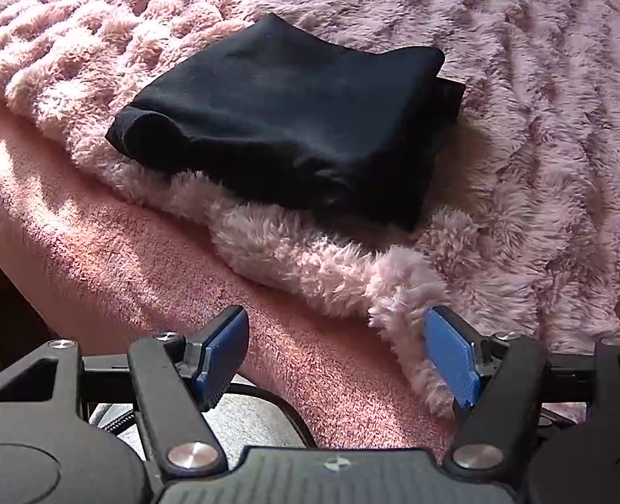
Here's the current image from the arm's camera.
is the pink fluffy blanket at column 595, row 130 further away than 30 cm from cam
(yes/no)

yes

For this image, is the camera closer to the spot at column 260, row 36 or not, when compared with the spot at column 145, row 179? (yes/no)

no

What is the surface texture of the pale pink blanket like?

It is fluffy and shaggy, with raised rows of plush pile.

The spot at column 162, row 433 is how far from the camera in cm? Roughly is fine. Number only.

7

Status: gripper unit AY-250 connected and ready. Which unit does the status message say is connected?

AY-250

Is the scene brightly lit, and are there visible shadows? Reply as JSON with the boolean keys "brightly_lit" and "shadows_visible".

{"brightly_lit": true, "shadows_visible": true}

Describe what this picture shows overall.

A folded piece of black fabric rests on a fluffy pale pink blanket, with a coral-pink cloth beside it. In the foreground, a dark gripper with two blue-padded fingers is held open.

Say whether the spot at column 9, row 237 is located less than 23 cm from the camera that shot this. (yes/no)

no

